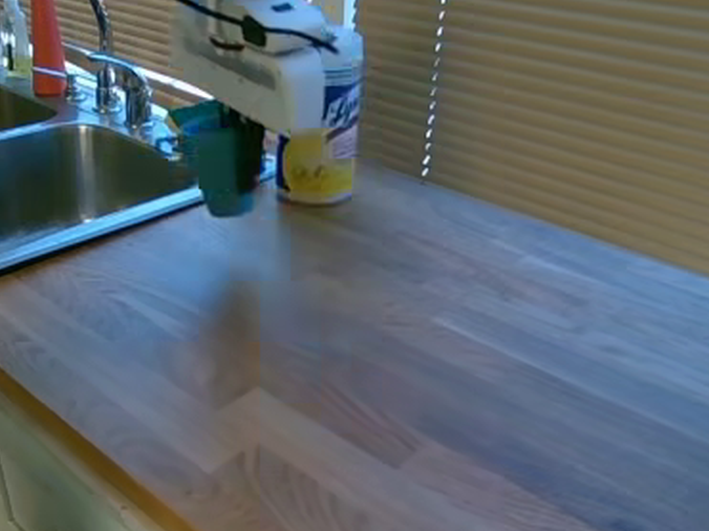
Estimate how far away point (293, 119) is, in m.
0.67
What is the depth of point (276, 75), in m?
0.68
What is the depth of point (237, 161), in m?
0.79
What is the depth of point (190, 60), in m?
0.78
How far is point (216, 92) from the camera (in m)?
0.76
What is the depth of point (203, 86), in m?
0.78
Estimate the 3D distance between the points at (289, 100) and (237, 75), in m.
0.08
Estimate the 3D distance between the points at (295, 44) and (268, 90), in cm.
5.9
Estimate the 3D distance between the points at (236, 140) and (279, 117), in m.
0.10
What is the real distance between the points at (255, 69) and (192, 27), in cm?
10.2
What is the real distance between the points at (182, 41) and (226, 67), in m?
0.08
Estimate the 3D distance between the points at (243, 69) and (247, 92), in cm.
2.1
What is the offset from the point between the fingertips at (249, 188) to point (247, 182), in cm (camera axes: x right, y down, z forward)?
-0.2, -0.3, -1.9
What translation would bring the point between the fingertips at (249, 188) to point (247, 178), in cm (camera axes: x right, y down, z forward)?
-0.2, -0.6, -2.3
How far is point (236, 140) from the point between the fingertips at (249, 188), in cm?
5.8
